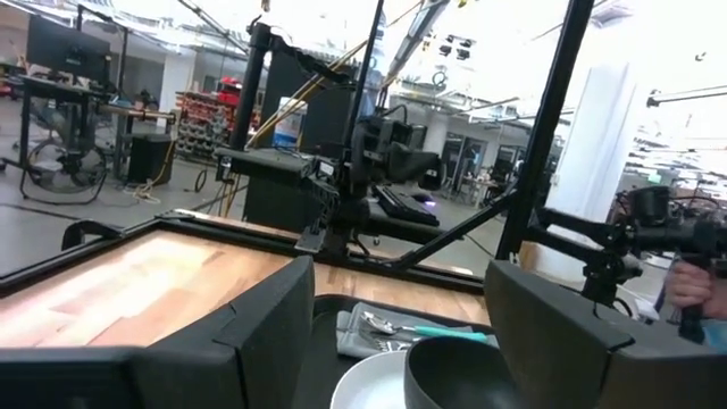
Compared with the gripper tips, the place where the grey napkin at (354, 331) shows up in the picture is lower.
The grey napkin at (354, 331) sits 38.9 cm from the gripper's fingertips.
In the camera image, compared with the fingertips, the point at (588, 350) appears lower.
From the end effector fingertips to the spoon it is 41.6 cm.
